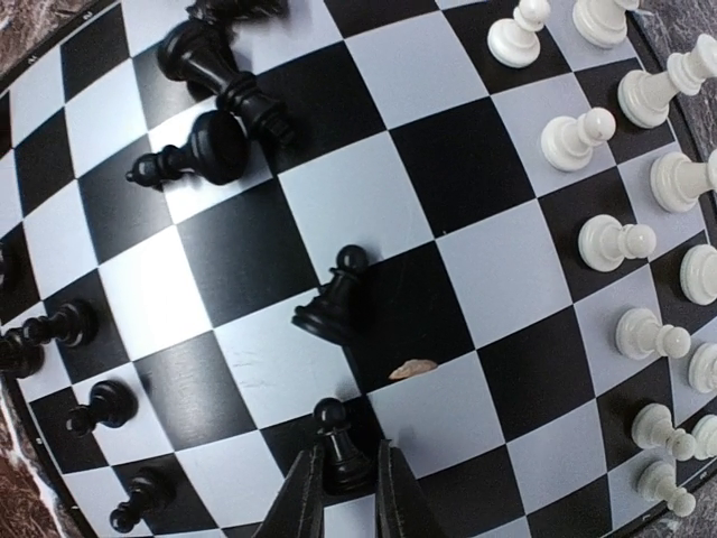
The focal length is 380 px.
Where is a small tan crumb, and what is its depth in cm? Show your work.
Location: (412, 367)
Opposite edges: (389, 375), (434, 361)
Apparent span = sqrt((434 - 389)^2 + (375 - 361)^2) = 47 px
True span ≈ 1.3 cm
Distance = focal length * true span / apparent span = 380 * 1.3 / 47 = 10.5 cm
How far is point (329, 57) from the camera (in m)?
0.098
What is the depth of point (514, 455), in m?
0.098
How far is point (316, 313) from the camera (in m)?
0.087
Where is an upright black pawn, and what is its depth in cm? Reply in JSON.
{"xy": [340, 448], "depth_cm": 8.6}
